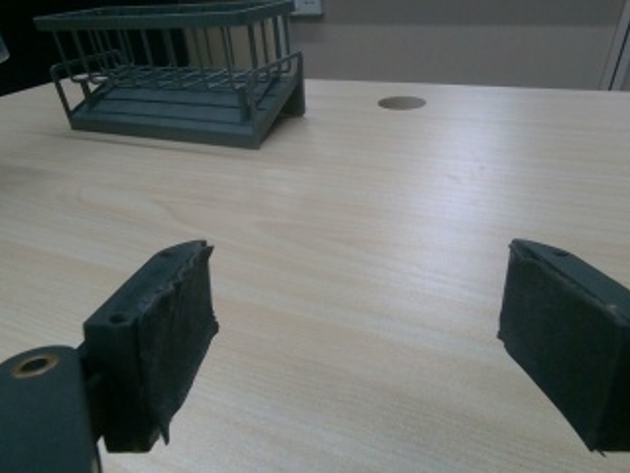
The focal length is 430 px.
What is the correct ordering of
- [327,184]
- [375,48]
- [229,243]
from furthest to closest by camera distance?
1. [375,48]
2. [327,184]
3. [229,243]

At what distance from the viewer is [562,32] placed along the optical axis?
4.567 feet

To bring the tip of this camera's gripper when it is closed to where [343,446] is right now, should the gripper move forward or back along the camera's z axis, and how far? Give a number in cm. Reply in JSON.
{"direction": "forward", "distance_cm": 3.0}

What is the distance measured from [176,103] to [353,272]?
288mm

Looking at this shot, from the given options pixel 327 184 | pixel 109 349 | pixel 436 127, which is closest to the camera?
pixel 109 349

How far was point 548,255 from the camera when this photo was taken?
0.283ft

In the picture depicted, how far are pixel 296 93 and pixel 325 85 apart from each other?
4.59 inches

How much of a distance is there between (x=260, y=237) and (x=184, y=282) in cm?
17.2

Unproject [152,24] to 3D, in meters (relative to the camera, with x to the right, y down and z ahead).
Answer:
(-0.134, -0.175, 0.352)

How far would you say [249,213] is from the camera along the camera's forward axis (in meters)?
0.274

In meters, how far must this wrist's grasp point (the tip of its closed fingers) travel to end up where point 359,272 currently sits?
0.107

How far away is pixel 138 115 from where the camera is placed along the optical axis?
1.357ft

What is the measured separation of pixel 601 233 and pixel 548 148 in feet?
0.395

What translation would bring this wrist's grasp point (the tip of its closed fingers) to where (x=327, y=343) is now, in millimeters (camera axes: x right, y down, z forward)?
(-4, 39, 68)

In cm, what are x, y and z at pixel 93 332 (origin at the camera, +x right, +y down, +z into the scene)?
(-3.2, 1.4, 6.2)

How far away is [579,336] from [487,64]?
168.2 cm

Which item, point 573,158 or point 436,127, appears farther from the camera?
point 436,127

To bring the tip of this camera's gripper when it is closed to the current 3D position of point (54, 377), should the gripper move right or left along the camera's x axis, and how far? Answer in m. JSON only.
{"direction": "left", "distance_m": 0.044}

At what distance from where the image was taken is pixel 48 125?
0.460 m

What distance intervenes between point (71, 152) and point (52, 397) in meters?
0.392

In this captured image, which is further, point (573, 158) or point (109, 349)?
point (573, 158)

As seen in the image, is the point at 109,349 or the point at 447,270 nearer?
the point at 109,349

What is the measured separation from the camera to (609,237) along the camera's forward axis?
0.230m

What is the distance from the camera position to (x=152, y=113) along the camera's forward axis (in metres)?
0.411

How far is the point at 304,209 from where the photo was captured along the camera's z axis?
0.274m

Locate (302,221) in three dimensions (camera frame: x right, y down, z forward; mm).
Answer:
(-8, -9, 262)

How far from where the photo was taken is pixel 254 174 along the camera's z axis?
1.062ft
